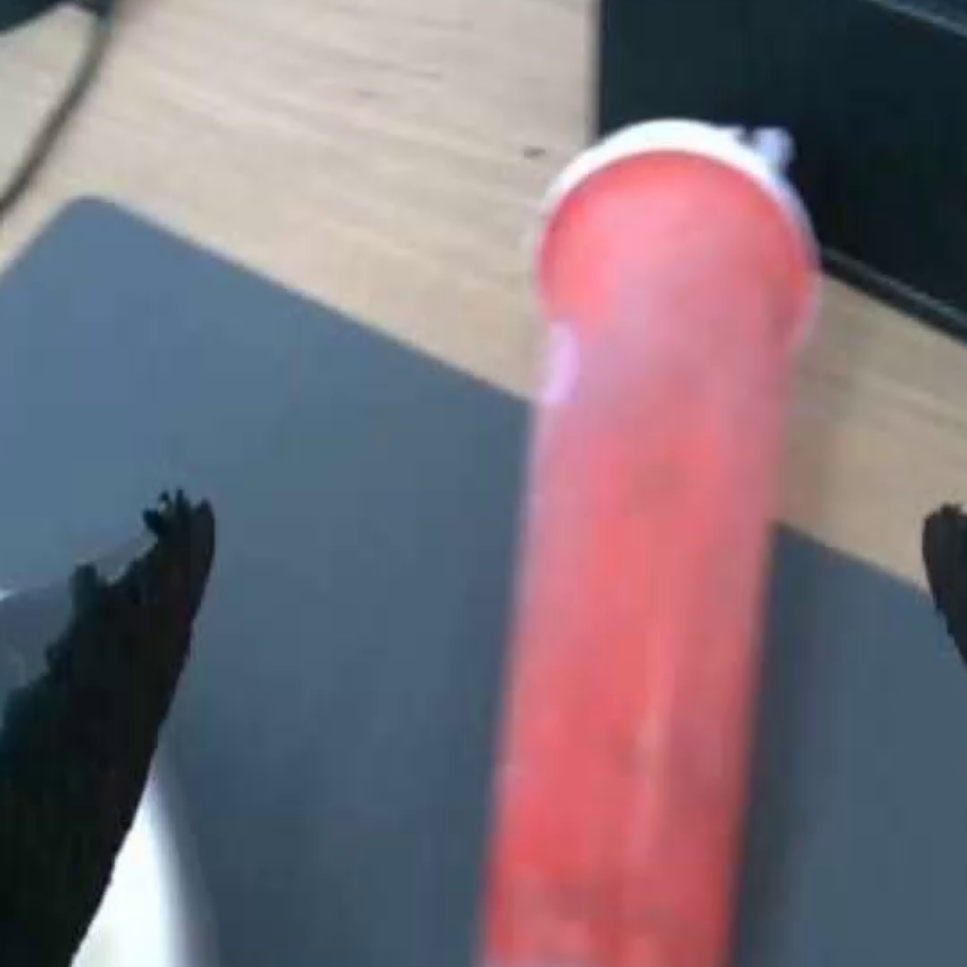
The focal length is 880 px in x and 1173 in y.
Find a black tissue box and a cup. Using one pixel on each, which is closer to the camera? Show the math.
Black tissue box: pixel (935, 104), depth: about 28.8 cm
Cup: pixel (644, 609), depth: about 21.2 cm
Comparison: 21.2 < 28.8
Closer to the camera: cup
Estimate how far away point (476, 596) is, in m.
0.290
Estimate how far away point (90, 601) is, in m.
0.092
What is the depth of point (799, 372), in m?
0.328
